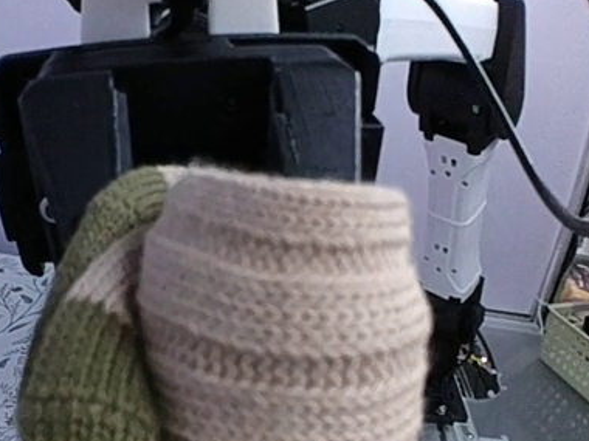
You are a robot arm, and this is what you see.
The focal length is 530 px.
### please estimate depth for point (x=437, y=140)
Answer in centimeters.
Around 46.8 centimeters.

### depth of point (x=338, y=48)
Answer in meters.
Around 0.136 meters.

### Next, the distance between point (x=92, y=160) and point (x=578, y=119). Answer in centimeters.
Around 82.2 centimeters.

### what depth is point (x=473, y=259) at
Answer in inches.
Around 21.1 inches.

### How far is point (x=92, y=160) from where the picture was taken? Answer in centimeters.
Around 9.0 centimeters.

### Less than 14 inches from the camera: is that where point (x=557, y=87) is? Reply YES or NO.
NO.

